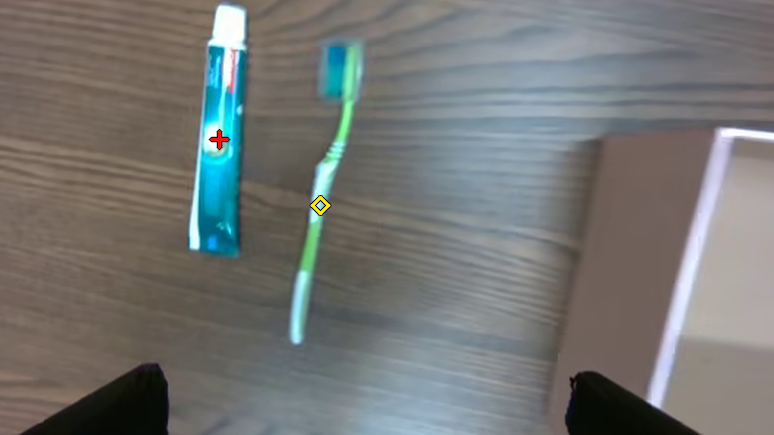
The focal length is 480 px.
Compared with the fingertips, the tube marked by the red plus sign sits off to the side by 3 in to the left.
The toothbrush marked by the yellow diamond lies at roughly 12 in from the camera.
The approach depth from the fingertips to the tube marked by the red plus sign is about 8 in.
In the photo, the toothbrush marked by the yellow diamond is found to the left of the gripper.
